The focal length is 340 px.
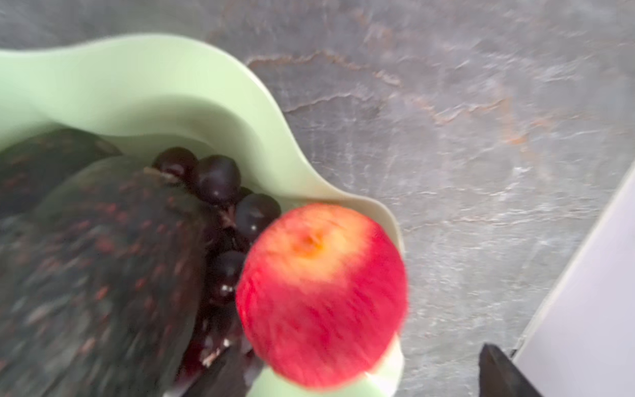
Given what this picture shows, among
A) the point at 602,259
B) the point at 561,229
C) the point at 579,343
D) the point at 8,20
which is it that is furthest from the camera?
the point at 579,343

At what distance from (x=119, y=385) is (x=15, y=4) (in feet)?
0.414

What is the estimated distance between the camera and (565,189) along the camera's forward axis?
200mm

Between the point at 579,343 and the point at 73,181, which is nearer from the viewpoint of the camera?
the point at 73,181

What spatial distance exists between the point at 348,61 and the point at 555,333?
298mm

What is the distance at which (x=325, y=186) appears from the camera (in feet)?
0.333

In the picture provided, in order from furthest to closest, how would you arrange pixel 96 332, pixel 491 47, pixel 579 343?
pixel 579 343
pixel 491 47
pixel 96 332

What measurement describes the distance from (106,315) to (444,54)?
0.154m

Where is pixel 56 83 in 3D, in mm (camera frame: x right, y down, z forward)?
(-63, -27, 91)

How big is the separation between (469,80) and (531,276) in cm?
14.9

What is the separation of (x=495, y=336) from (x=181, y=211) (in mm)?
250

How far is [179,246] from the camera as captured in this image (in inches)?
3.69

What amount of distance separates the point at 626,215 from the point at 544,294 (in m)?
0.078

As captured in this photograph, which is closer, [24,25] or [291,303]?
[291,303]

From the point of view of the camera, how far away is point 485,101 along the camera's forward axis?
16.6 centimetres

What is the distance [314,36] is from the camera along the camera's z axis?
143 millimetres

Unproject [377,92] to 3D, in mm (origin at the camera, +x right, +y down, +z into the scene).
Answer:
(29, -47, 157)

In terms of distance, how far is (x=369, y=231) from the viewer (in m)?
0.103

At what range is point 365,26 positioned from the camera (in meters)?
0.143

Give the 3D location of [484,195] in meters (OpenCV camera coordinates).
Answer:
(0.099, -0.002, 0.192)

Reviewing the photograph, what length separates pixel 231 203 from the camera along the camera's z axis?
141mm

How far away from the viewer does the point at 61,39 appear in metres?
0.135

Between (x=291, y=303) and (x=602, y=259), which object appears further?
(x=602, y=259)
